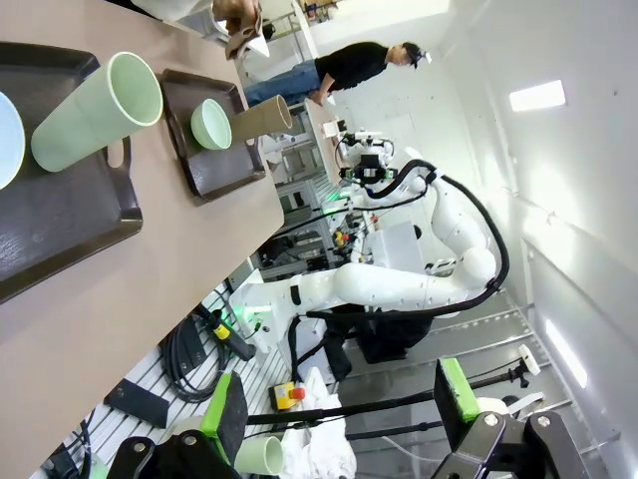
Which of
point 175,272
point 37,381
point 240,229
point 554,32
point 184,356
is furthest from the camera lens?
point 554,32

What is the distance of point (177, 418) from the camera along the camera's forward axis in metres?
0.643

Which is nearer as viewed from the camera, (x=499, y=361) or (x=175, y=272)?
(x=175, y=272)

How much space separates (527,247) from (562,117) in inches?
69.63

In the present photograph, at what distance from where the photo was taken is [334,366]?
245.2cm

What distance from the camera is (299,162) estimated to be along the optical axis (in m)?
3.528

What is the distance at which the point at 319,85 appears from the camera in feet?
8.010

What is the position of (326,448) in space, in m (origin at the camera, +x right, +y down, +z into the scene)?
(0.026, 0.684, 1.091)

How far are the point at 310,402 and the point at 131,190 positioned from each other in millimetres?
910

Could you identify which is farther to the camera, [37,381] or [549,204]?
[549,204]

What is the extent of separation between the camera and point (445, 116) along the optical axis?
481.6cm

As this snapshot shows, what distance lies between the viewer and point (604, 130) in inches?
73.04

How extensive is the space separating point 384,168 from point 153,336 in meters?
0.773

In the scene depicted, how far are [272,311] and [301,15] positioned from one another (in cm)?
359.7

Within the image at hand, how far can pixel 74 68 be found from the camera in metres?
0.393

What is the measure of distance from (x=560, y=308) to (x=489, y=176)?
213.0 centimetres

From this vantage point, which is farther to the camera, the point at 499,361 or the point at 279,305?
the point at 499,361

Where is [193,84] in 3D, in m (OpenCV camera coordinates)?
(-0.287, -0.370, 0.744)

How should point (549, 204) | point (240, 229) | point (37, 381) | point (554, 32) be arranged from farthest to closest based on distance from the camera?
point (549, 204) > point (554, 32) > point (240, 229) > point (37, 381)

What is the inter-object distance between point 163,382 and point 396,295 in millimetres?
625

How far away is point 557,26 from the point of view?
1937 mm

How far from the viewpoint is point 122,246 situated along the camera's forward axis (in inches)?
18.11

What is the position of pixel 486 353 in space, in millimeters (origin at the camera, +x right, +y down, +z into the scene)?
(1859, 1197, 3590)
